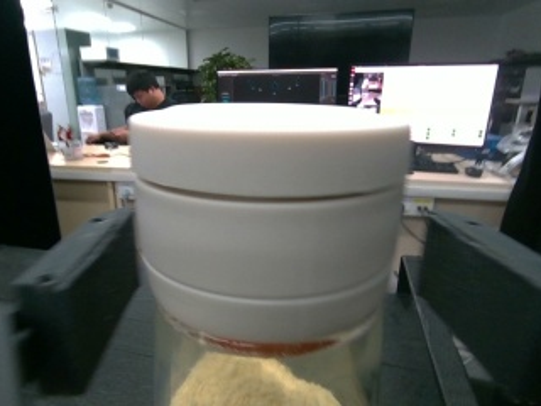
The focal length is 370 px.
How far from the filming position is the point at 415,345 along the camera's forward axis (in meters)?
0.22

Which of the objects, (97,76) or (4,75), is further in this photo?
(97,76)

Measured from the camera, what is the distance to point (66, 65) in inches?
158.72

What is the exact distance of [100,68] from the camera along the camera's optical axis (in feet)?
14.36

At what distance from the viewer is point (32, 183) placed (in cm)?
122.2

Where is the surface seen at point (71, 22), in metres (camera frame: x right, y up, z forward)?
(-2.262, 2.054, 4.010)

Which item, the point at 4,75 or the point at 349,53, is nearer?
the point at 4,75

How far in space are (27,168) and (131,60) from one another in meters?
3.89

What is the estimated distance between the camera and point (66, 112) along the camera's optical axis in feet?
13.46

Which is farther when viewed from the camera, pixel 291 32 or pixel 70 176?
pixel 291 32

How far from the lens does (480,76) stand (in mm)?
1665

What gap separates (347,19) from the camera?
11.683 ft

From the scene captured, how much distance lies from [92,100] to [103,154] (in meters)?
3.10

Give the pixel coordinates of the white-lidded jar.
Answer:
(269,246)

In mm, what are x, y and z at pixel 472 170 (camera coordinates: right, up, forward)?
(819, 135, 1558)

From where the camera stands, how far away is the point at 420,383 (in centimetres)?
19.4

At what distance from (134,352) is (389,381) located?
0.467 ft

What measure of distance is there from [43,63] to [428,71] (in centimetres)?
389.0
